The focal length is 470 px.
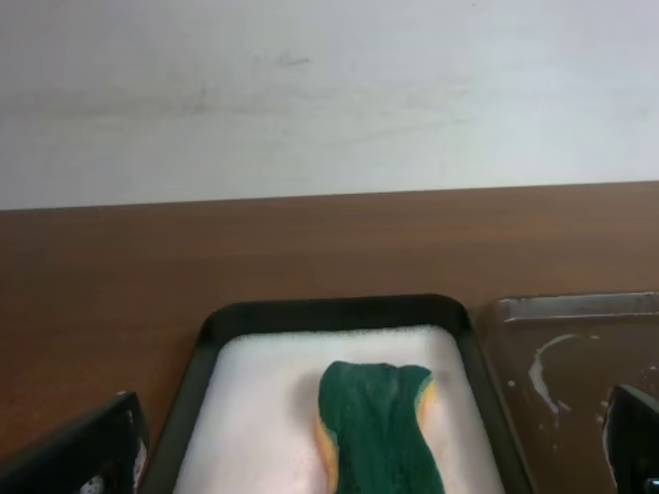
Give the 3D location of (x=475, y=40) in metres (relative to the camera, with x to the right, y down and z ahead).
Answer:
(0.173, -0.243, 0.534)

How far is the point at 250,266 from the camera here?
0.483m

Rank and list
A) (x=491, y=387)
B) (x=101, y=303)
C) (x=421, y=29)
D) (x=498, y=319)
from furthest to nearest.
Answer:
(x=421, y=29) > (x=101, y=303) > (x=498, y=319) > (x=491, y=387)

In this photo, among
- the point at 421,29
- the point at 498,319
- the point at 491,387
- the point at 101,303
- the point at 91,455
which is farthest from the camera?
the point at 421,29

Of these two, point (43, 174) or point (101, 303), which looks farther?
point (43, 174)

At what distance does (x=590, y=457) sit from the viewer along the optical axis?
0.259 meters

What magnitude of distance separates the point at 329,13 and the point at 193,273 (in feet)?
1.055

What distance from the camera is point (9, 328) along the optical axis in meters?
0.421

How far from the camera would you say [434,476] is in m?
0.230

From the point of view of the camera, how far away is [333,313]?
35.3 cm

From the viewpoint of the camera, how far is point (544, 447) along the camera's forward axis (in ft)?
0.880

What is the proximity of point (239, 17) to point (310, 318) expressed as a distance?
364 mm

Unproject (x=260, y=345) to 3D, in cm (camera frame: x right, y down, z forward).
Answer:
(-5.0, 7.2, 35.0)

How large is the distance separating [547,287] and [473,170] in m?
0.243

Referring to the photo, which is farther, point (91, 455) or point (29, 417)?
point (29, 417)

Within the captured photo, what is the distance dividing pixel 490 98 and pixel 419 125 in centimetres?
9.4

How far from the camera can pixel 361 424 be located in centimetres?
25.8

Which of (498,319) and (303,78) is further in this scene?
(303,78)

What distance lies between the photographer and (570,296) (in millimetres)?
373

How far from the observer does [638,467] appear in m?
0.078

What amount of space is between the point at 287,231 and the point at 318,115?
0.501 feet

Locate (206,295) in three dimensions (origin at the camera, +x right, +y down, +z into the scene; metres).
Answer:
(-0.112, 0.044, 0.442)

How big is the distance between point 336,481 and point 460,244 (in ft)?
1.030
